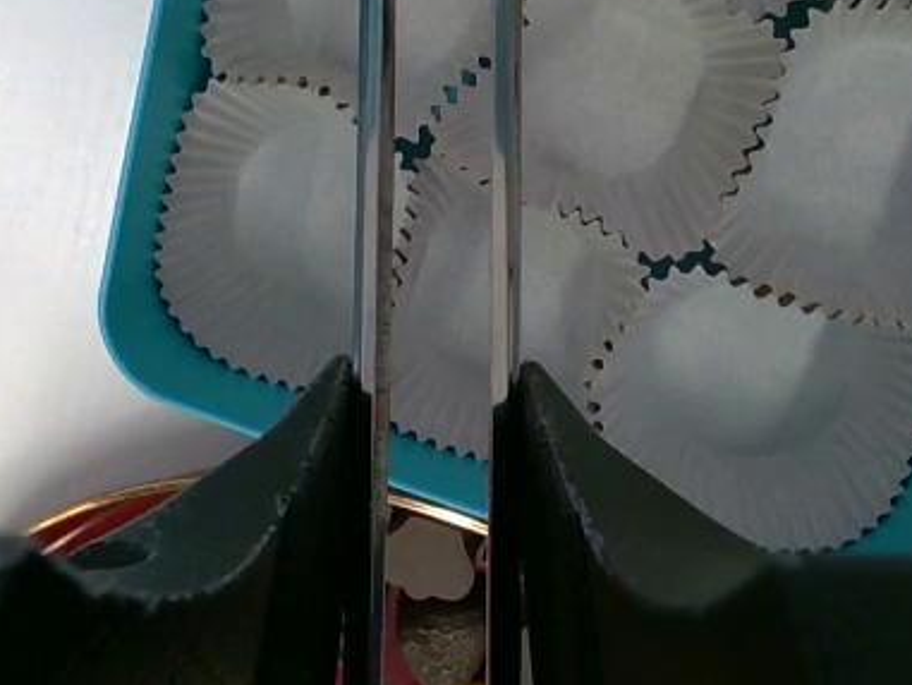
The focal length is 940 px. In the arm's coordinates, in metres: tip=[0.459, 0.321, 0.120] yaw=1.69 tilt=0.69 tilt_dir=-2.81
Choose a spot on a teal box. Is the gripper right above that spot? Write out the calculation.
Teal box: at (154, 353)
Spot straight below the gripper: (504, 266)
Gap right in the image ≈ -0.075 m
Gap up in the image ≈ -0.015 m
Image right, in the arm's axes = (cos(yaw), sin(yaw)) = (cos(1.69), sin(1.69)) = (-0.119, 0.993)
Image up, in the arm's axes = (-sin(yaw), cos(yaw)) = (-0.993, -0.119)
Move = gap right · image right + gap up · image up = -0.075 · (-0.119, 0.993) + (-0.015) · (-0.993, -0.119) = (0.024, -0.073) m
Goal = tip + move = (0.459, 0.321) + (0.024, -0.073) = (0.483, 0.248) m
Length of the move = √(0.024² + (-0.073)²) = 0.077 m
Lined up (within 0.02 m)? 0.077 ≥ 0.02, so no
